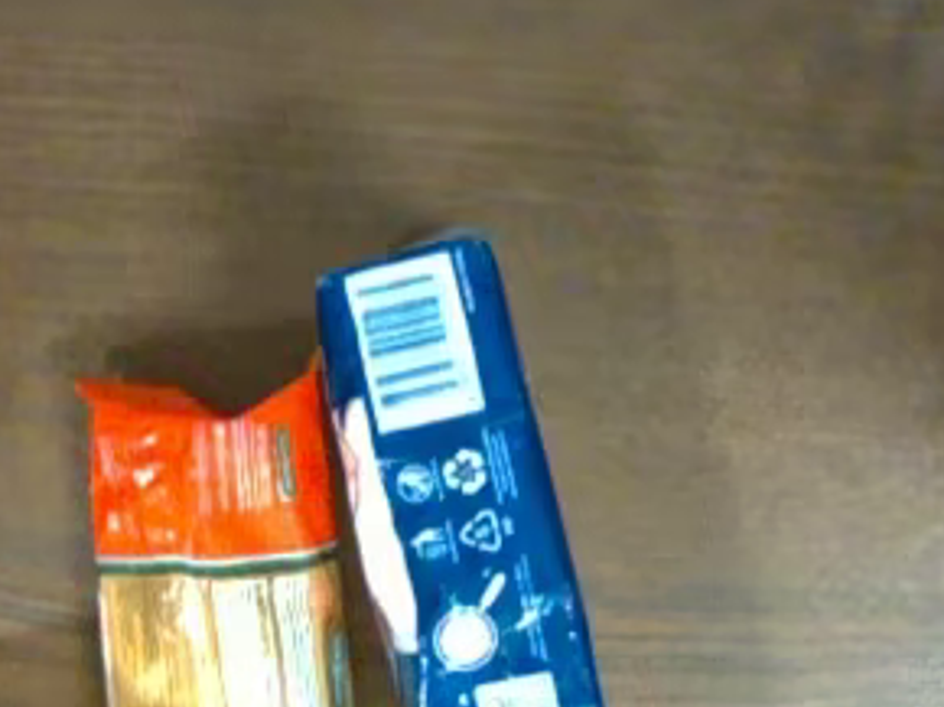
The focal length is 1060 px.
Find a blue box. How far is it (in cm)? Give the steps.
Pixel: (457, 509)
Opposite edges: (392, 658), (581, 610)
Size in pixels = √((581 − 392)² + (658 − 610)²) = 195 px
True size ≈ 5.5 cm
Distance from the camera = focal length × true size / size in pixels = 1060 × 5.5 / 195 = 29.9 cm
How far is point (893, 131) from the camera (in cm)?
36.6
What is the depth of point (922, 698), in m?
0.360
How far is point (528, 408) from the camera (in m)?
0.299
